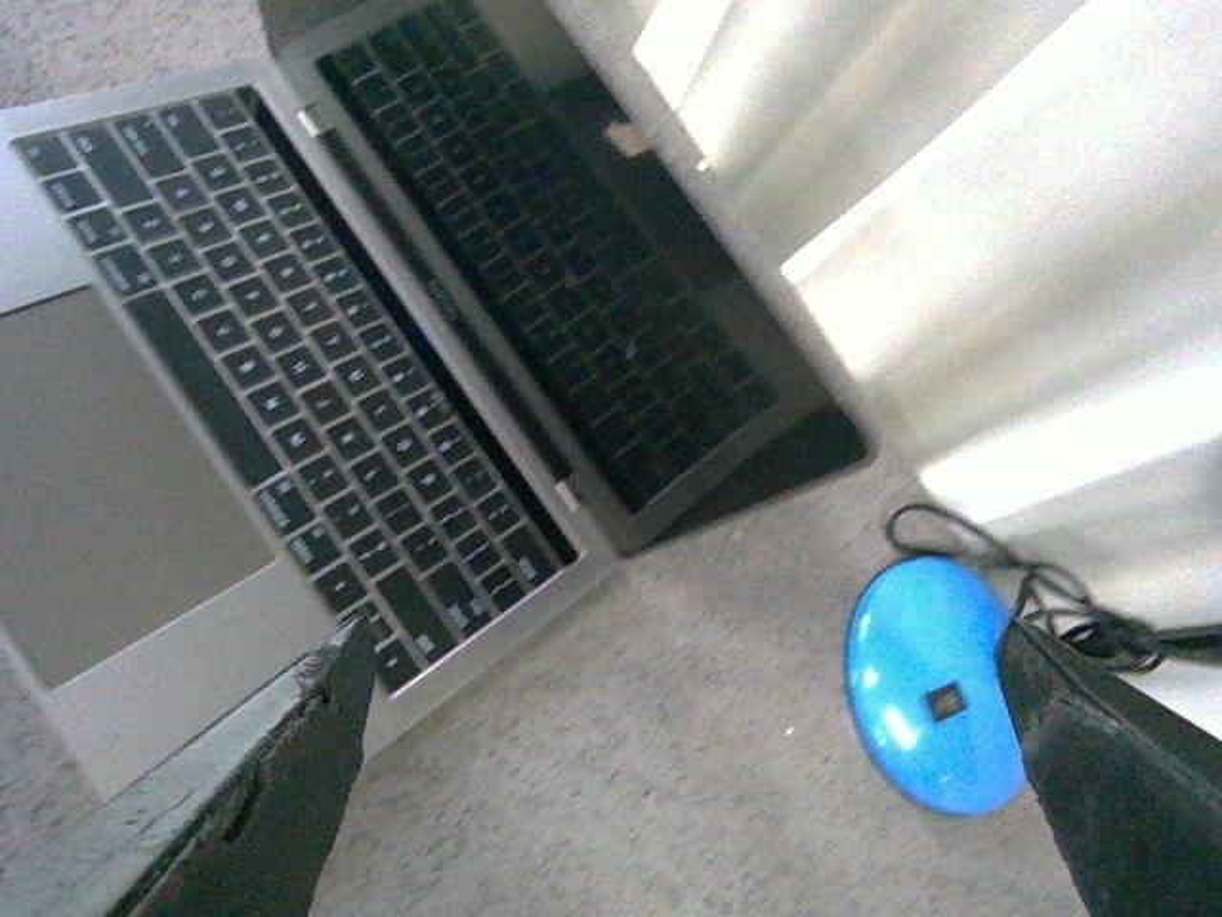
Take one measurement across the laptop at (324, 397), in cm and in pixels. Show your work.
Actual span ≈ 30.3 cm
Endpoints: (109, 93), (506, 654)
Span in pixels = √((506 - 109)² + (654 - 93)²) = 687 px
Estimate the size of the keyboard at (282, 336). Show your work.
Actual span ≈ 27.4 cm
Endpoints: (128, 116), (483, 625)
Span in pixels = √((483 - 128)² + (625 - 116)²) = 621 px
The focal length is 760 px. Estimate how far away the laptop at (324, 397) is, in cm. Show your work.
Depth = focal length · actual span / span in pixels = 760 · 30.3 / 687 = 33.5 cm
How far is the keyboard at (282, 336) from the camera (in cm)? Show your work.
Depth = focal length · actual span / span in pixels = 760 · 27.4 / 621 = 33.5 cm
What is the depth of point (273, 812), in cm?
7.4
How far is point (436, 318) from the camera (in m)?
0.362
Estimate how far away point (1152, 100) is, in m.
0.300
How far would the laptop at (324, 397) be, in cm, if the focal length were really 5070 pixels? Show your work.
Depth = focal length · actual span / span in pixels = 5070 · 30.3 / 687 = 223.6 cm
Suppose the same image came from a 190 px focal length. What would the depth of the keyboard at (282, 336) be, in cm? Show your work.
Depth = focal length · actual span / span in pixels = 190 · 27.4 / 621 = 8.4 cm
